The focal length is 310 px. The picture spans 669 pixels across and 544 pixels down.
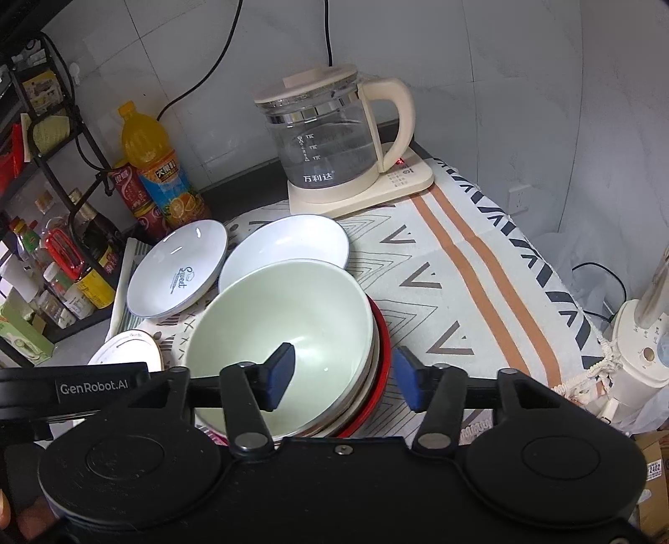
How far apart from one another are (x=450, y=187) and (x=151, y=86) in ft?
1.761

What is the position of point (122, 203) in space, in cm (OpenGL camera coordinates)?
(-44.8, 14.7, -50.3)

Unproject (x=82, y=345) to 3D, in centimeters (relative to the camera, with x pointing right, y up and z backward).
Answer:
(-50.2, -13.3, -43.1)

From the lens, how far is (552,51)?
0.465 meters

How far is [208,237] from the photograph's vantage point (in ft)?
1.562

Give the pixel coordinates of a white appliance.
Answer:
(640,360)

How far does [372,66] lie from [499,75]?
0.295 m

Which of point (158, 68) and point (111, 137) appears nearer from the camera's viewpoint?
point (158, 68)

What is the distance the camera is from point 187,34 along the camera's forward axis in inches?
13.76

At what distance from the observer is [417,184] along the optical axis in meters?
0.425

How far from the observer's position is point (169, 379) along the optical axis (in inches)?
3.11

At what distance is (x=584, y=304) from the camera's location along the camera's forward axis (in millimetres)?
725

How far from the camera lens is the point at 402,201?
1.448ft

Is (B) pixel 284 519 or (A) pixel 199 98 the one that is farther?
(A) pixel 199 98

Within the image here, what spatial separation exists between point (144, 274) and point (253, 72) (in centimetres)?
39.4

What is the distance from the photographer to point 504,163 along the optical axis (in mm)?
682

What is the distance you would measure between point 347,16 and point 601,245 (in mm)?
915

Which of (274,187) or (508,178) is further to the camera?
(508,178)
